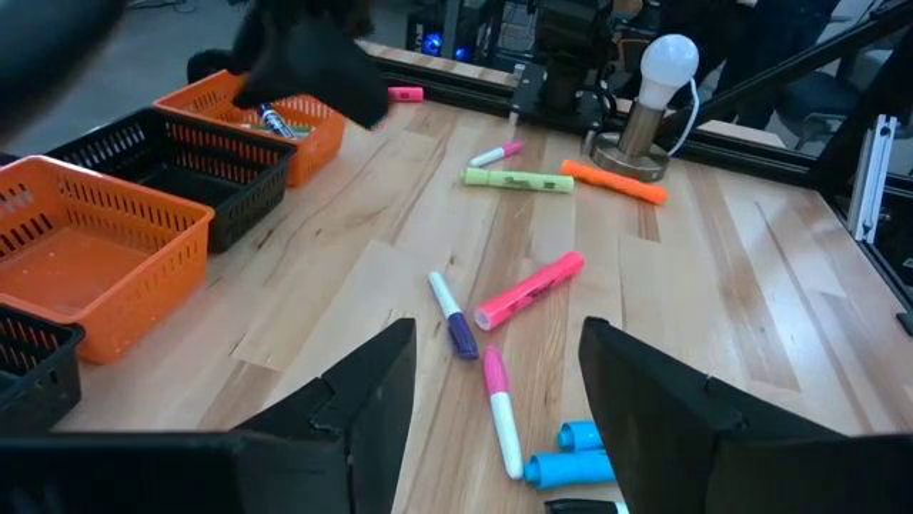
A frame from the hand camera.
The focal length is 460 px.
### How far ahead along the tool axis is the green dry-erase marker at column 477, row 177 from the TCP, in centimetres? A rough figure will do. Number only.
39

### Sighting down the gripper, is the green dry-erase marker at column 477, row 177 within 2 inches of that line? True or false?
true

